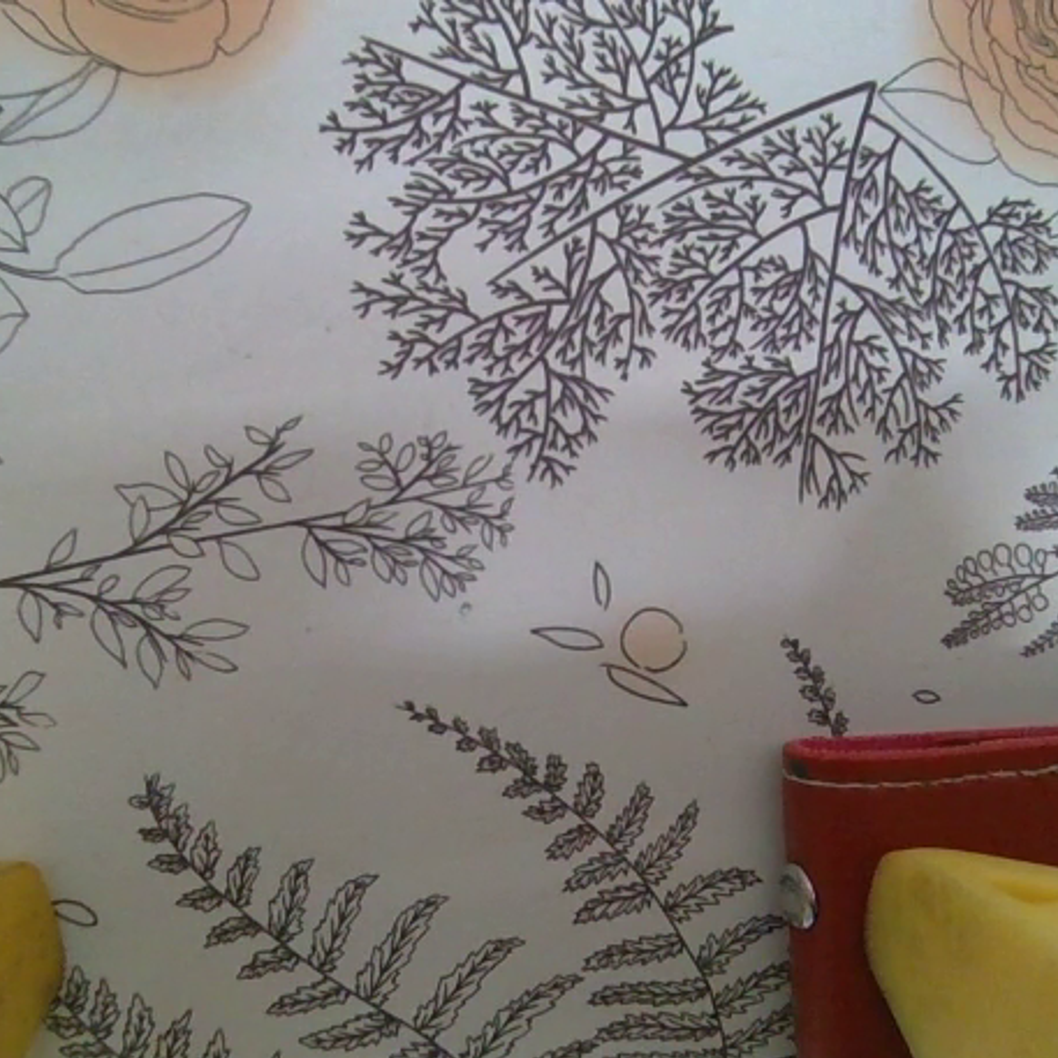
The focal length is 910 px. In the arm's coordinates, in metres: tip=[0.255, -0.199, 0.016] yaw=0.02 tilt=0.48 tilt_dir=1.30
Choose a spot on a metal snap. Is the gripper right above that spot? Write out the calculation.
Metal snap: at (797, 883)
Going straight down, the gripper lands at: (483, 871)
Error right in the picture ≈ 0.034 m
Error up in the picture ≈ -0.002 m
Picture right, in the arm's axes = (cos(yaw), sin(yaw)) = (cos(0.02), sin(0.02)) = (1.000, 0.020)
Picture up, in the arm's axes = (-sin(yaw), cos(yaw)) = (-0.020, 1.000)
Move = error right * picture right + error up * picture up = 0.034 * (1.000, 0.020) + (-0.002) * (-0.020, 1.000) = (0.034, -0.001) m
New position = tip + move = (0.255, -0.199) + (0.034, -0.001) = (0.289, -0.200) m
Distance to move = sqrt(0.034^2 + (-0.001)^2) = 0.034 m
Lined up (within 0.02 m)? 0.034 >= 0.02, so no
